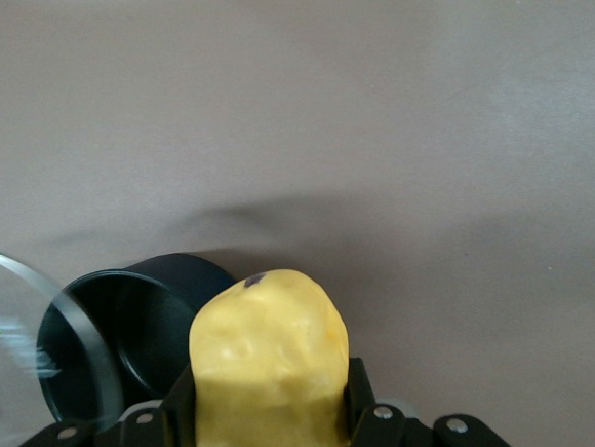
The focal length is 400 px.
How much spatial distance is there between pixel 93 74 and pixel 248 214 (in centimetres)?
19.3

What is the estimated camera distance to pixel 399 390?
32.8 cm

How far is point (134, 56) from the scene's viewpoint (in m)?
0.350

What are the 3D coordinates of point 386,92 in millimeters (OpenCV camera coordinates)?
(67, -99, 301)

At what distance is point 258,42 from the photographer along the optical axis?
32.1 cm

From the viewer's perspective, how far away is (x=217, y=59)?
331mm

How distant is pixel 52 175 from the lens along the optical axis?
38.9 cm

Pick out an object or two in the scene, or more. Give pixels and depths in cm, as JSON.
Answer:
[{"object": "pot", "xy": [135, 333], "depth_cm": 38.2}, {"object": "potato", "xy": [269, 379], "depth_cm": 12.8}]

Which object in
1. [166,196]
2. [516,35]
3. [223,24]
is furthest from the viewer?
[166,196]

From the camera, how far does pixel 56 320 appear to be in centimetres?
31.5

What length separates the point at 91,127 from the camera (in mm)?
371

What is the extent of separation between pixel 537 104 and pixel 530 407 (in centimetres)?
23.0

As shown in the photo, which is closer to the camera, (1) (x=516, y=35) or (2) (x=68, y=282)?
(1) (x=516, y=35)

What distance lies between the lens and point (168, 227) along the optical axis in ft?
1.194

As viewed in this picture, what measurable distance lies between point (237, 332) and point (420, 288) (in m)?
0.216

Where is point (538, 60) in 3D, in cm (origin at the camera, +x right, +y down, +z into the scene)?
(16.7, -11.3, 27.3)

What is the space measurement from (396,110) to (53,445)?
0.925 feet

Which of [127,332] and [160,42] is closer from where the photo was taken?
[160,42]
